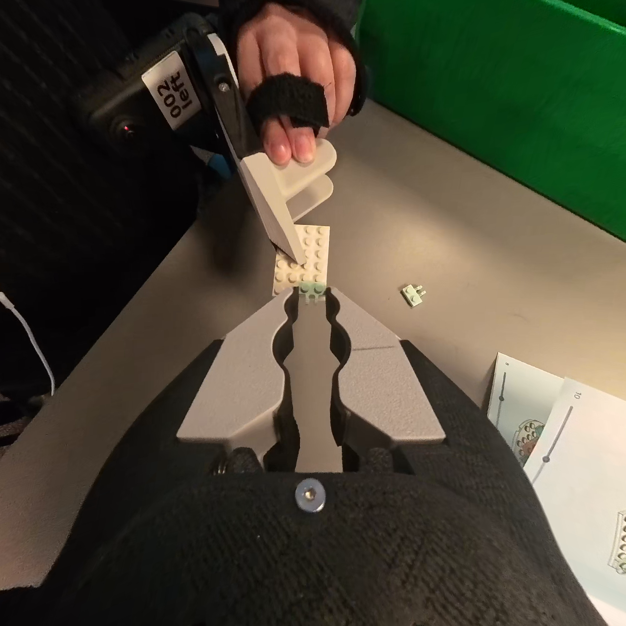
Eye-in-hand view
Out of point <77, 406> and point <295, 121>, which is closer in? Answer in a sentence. Point <295, 121> is closer.
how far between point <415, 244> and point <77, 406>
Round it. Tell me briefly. About 0.29 metres apart.
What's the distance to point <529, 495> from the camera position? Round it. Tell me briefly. Depth: 0.05 metres.
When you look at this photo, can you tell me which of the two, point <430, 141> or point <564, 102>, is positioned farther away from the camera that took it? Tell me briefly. Farther: point <430, 141>
